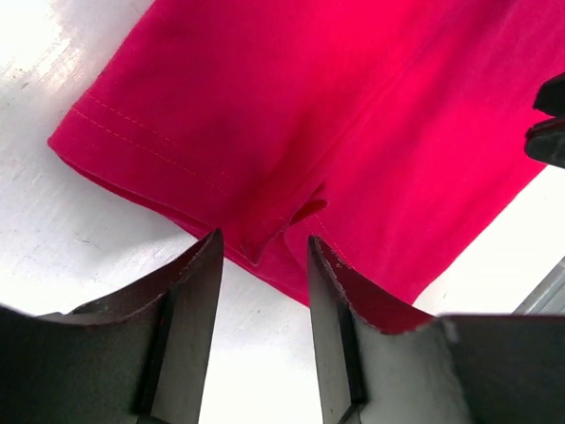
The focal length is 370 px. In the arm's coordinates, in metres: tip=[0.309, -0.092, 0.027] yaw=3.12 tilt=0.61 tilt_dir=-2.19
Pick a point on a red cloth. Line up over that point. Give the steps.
Red cloth: at (344, 106)
Going straight down, the gripper lands at: (263, 241)
Gap right in the picture ≈ 0.040 m
Gap up in the picture ≈ 0.050 m
Picture right, in the arm's axes = (cos(yaw), sin(yaw)) = (cos(3.12), sin(3.12)) = (-1.000, 0.022)
Picture up, in the arm's axes = (-sin(yaw), cos(yaw)) = (-0.022, -1.000)
Move = gap right * picture right + gap up * picture up = 0.040 * (-1.000, 0.022) + 0.050 * (-0.022, -1.000) = (-0.041, -0.049) m
Goal = tip + move = (0.309, -0.092) + (-0.041, -0.049) = (0.268, -0.141) m
Length of the move = sqrt((-0.041)^2 + (-0.049)^2) = 0.064 m
Lined up before the move (within 0.02 m)? 0.064 >= 0.02, so no
